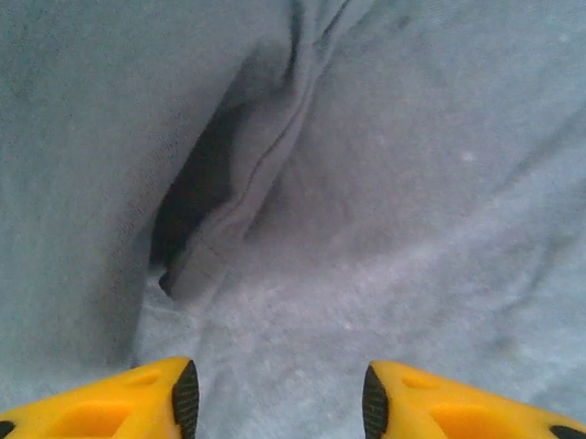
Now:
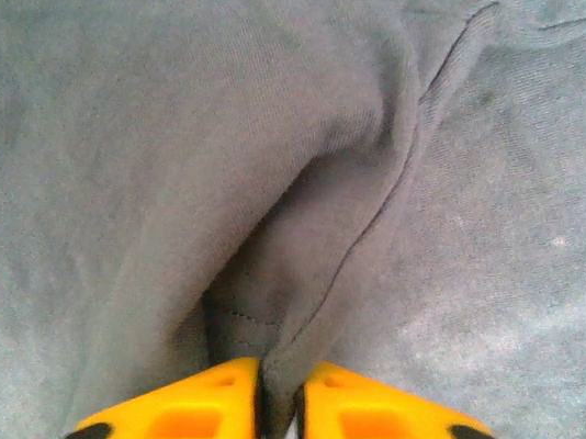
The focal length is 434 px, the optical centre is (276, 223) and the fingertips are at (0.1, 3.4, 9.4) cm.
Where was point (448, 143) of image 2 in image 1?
[369, 65]
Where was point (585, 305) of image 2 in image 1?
[490, 215]
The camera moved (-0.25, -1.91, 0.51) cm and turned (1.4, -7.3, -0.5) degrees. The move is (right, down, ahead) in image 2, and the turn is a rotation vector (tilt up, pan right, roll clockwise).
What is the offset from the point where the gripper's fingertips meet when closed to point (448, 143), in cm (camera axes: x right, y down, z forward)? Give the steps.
In image 1: (369, 65)
Lens distortion: small
With the camera's turn undone = (369, 65) rotated by (-1.4, 7.3, 0.5) degrees = (429, 72)
Shift in y = 72 - 143 = -71 px
Pixels from centre = 72 - 223 = -151 px
Depth = (focal length * move down - pixels from centre * move ahead) / shift = (434 * (-1.91) - (-151) * 0.51) / (-71) = (-828.94 - (-77.01)) / (-71) = -751.93 / (-71) = 10.6 cm
Right of the camera = (x - centre x) * depth / focal length = (448 - 276) * 10.6 / 434 = 4.2 cm
Down from the camera = (y - centre y) * depth / focal length = (143 - 223) * 10.6 / 434 = -2.0 cm
Offset = (right, down, depth) - fingertips = (4.2, -2.0, 10.6) - (0.1, 3.4, 9.4) = (4.1, -5.4, 1.2) cm
If I closed now, would that point be between the fingertips? no
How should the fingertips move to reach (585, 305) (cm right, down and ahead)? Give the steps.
In image 1: (490, 215)
Lens distortion: small
With the camera's turn undone = (490, 215) rotated by (-1.4, 7.3, 0.5) degrees = (564, 228)
Shift in y = 228 - 305 = -77 px
Pixels from centre = 228 - 223 = 5 px
Depth = (focal length * move down - pixels from centre * move ahead) / shift = (434 * (-1.91) - 5 * 0.51) / (-77) = (-828.94 - 2.55) / (-77) = -831.49 / (-77) = 10.8 cm
Right of the camera = (x - centre x) * depth / focal length = (585 - 276) * 10.8 / 434 = 7.7 cm
Down from the camera = (y - centre y) * depth / focal length = (305 - 223) * 10.8 / 434 = 2.0 cm
Offset = (right, down, depth) - fingertips = (7.7, 2.0, 10.8) - (0.1, 3.4, 9.4) = (7.6, -1.4, 1.4) cm
If I closed now, would that point be between the fingertips? no
